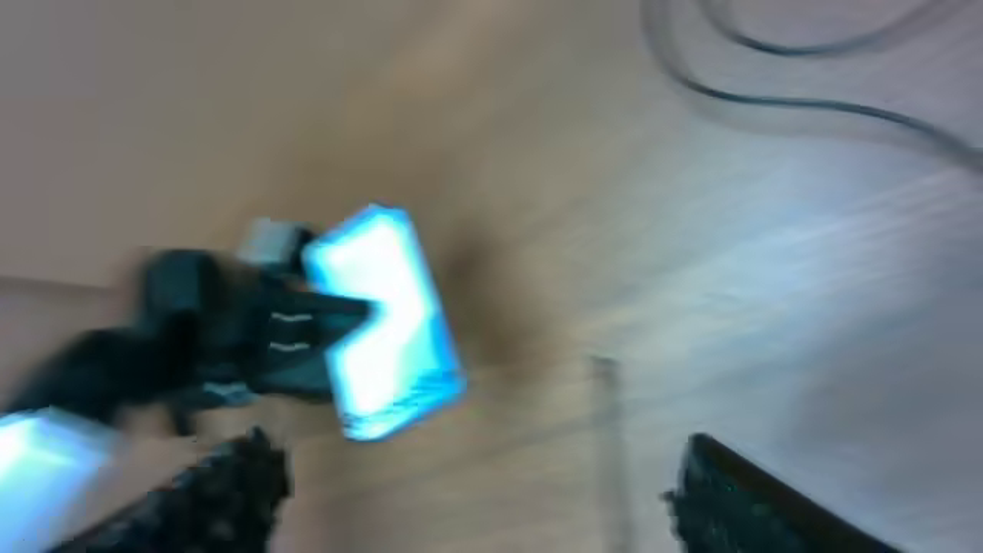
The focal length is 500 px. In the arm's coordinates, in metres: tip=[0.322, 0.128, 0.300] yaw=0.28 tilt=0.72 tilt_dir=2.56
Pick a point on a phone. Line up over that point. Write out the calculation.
Phone: pixel (386, 326)
Spot straight below the gripper: (701, 359)
Offset right in the picture ≈ -0.174 m
Offset up in the picture ≈ 0.022 m
Picture right, in the arm's axes = (cos(yaw), sin(yaw)) = (cos(0.28), sin(0.28)) = (0.961, 0.276)
Picture up, in the arm's axes = (-sin(yaw), cos(yaw)) = (-0.276, 0.961)
Move = offset right × picture right + offset up × picture up = -0.174 × (0.961, 0.276) + 0.022 × (-0.276, 0.961) = (-0.173, -0.027) m
Goal = tip + move = (0.322, 0.128) + (-0.173, -0.027) = (0.149, 0.101) m
Distance to move = √((-0.173)² + (-0.027)²) = 0.175 m
Lined up already (within 0.02 m)? 0.175 ≥ 0.02, so no
